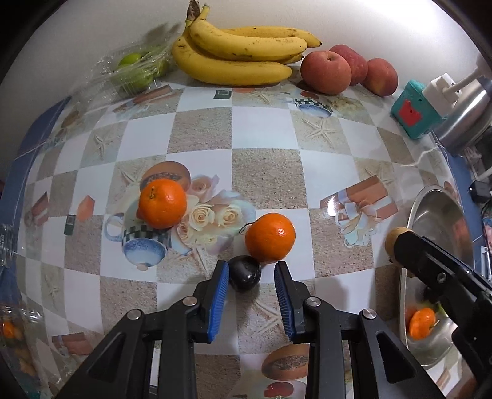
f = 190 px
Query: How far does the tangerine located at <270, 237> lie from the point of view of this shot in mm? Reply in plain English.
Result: 120 mm or so.
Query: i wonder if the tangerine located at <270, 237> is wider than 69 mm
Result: No.
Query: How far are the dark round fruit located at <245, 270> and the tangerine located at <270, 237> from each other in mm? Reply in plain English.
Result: Approximately 29 mm.
